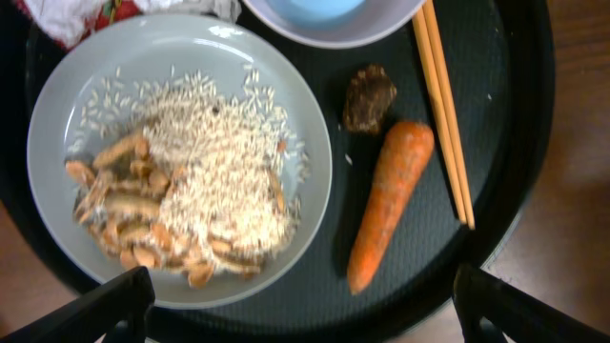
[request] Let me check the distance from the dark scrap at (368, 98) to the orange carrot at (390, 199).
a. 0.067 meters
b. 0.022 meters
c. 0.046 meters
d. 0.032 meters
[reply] a.
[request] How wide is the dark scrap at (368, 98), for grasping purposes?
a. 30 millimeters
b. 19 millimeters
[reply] a.
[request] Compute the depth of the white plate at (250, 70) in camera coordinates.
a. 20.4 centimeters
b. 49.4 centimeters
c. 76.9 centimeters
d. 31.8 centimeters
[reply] a.
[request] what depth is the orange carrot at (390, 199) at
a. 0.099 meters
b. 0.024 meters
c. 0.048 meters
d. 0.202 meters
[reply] d.
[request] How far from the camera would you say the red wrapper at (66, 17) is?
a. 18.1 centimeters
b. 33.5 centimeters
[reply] a.
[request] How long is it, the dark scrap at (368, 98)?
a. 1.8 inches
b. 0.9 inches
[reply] a.
